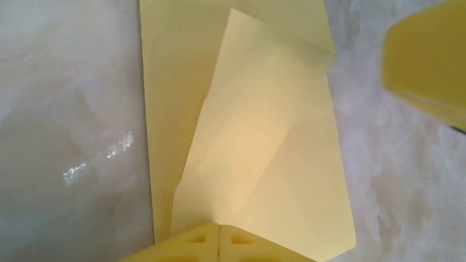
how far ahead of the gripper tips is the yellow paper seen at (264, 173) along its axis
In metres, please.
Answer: 0.027
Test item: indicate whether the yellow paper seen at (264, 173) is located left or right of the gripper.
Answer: right
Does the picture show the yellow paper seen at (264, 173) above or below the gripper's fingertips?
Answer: above
